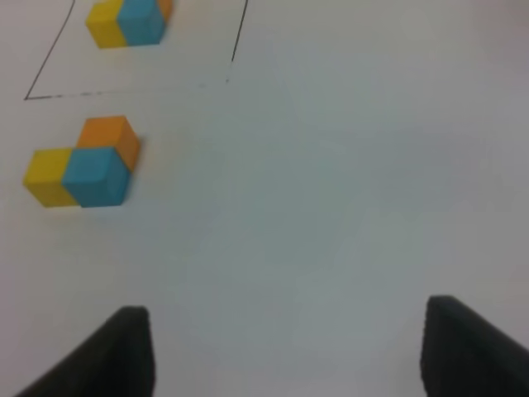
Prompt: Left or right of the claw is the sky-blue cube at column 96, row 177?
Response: Left.

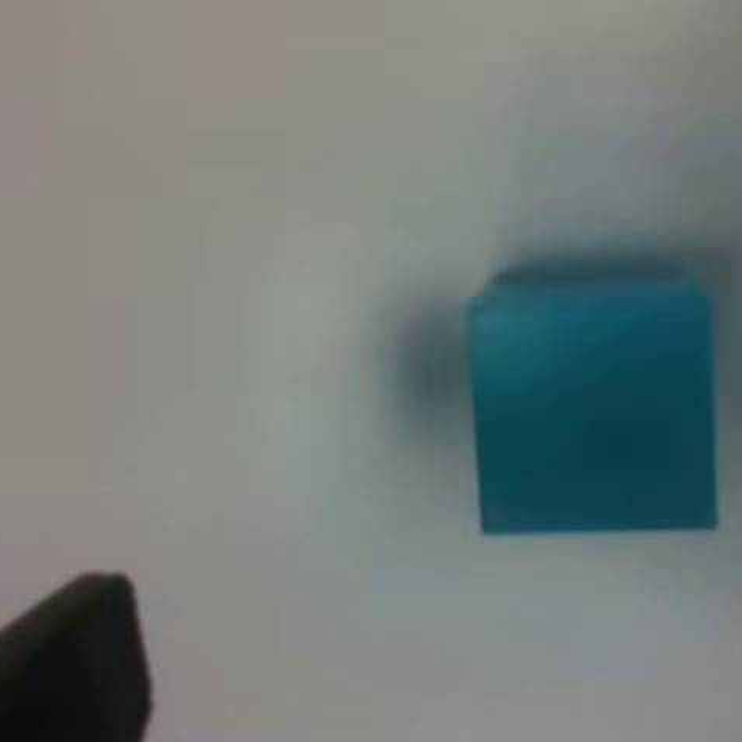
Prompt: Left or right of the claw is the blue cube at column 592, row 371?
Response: Right.

